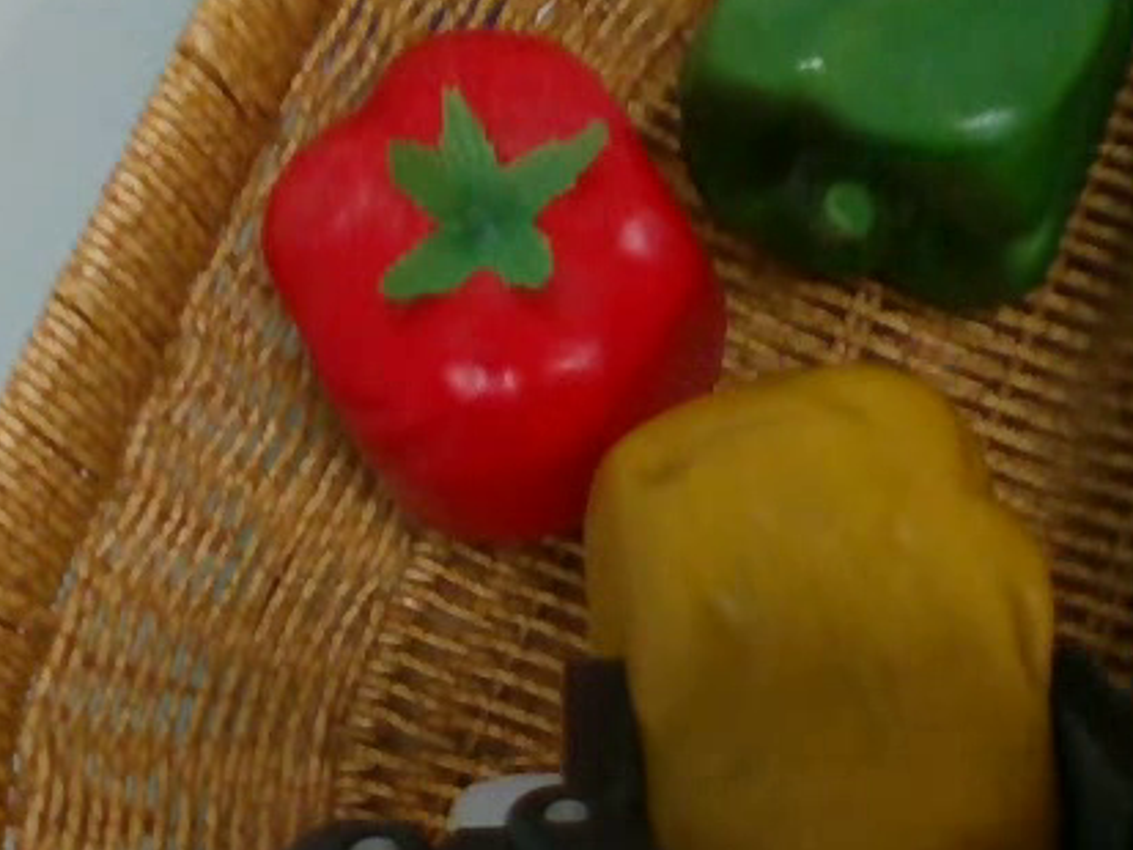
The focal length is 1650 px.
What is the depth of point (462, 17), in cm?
29.1
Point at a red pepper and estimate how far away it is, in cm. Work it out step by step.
Pixel: (495, 283)
Endpoints: (326, 390), (664, 185)
Size in the image = sqrt((664 - 326)**2 + (390 - 185)**2) = 395 px
Actual size ~ 5.8 cm
Depth = focal length * actual size / size in the image = 1650 * 5.8 / 395 = 24.2 cm
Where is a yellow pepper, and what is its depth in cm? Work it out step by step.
Pixel: (818, 642)
Endpoints: (638, 717), (1052, 668)
Size in the image = sqrt((1052 - 638)**2 + (717 - 668)**2) = 417 px
Actual size ~ 4.3 cm
Depth = focal length * actual size / size in the image = 1650 * 4.3 / 417 = 17.0 cm
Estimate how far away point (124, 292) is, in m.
0.26
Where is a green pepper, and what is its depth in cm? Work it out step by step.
Pixel: (914, 78)
Endpoints: (709, 17), (1107, 120)
Size in the image = sqrt((1107 - 709)**2 + (120 - 17)**2) = 411 px
Actual size ~ 6.1 cm
Depth = focal length * actual size / size in the image = 1650 * 6.1 / 411 = 24.5 cm
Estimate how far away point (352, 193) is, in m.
0.24
